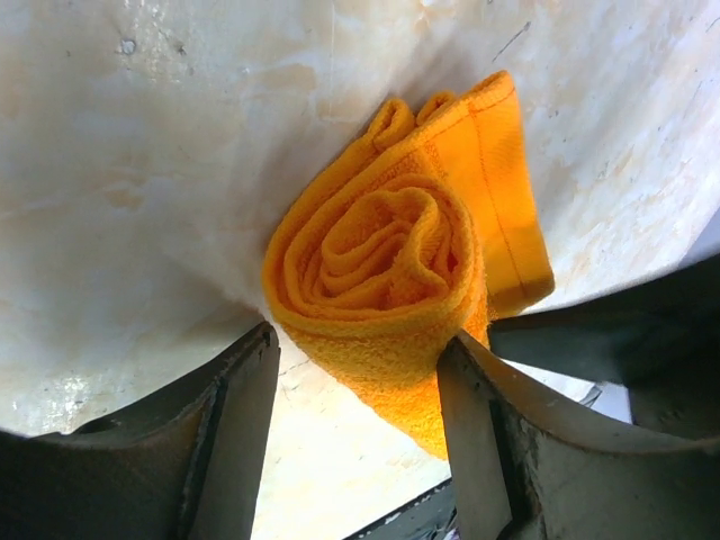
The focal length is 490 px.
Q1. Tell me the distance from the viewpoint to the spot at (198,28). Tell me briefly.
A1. Depth: 3.6 inches.

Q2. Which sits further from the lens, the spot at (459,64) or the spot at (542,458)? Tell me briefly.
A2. Probably the spot at (459,64).

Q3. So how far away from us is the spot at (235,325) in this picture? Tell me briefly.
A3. Depth: 5.5 inches.

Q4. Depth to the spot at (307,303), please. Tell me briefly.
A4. Around 4.9 inches.

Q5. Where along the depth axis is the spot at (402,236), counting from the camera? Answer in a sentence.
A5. That's 4.9 inches.

